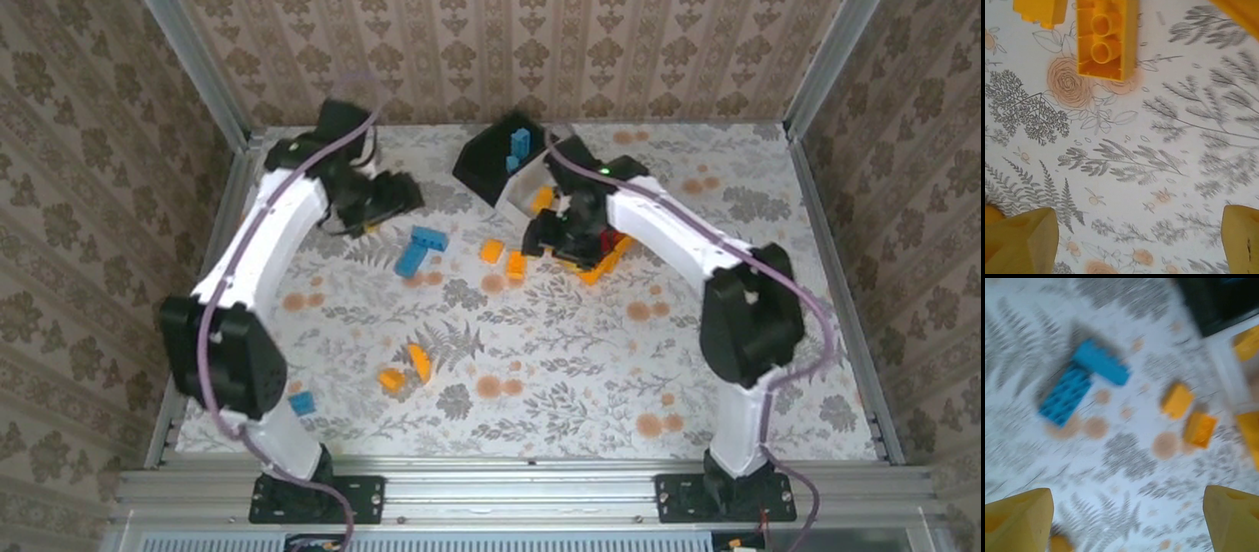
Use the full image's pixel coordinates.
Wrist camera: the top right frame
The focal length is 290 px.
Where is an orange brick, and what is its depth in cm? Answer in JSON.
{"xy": [1106, 36], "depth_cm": 17.1}
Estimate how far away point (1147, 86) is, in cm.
19.3
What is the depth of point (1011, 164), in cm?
26.9
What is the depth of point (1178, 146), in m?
0.200
